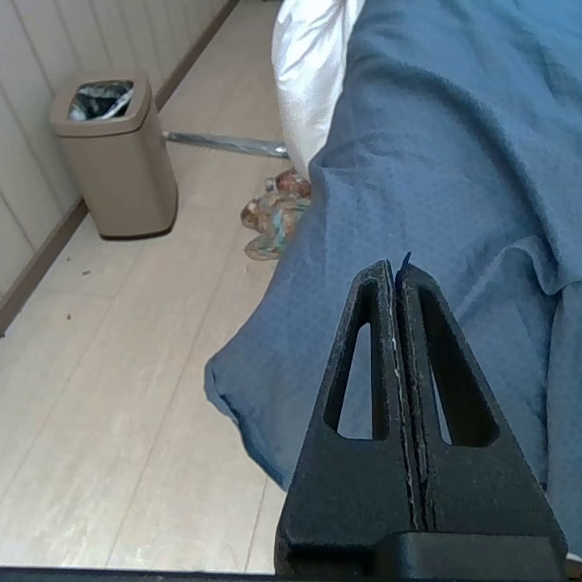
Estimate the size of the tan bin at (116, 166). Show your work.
Physical size ≈ 33.5 cm
Edge pixels: (93, 74), (135, 237)
Size in the image = √((135 − 93)² + (237 − 74)²) = 168 px
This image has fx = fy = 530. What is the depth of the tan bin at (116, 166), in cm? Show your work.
Depth = focal length × physical size ÷ size in the image = 530 × 33.5 ÷ 168 = 105.7 cm
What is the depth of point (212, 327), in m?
1.010
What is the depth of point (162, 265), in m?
1.109
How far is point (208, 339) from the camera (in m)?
0.996
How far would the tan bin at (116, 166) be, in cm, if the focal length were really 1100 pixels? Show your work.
Depth = focal length × physical size ÷ size in the image = 1100 × 33.5 ÷ 168 = 219.3 cm
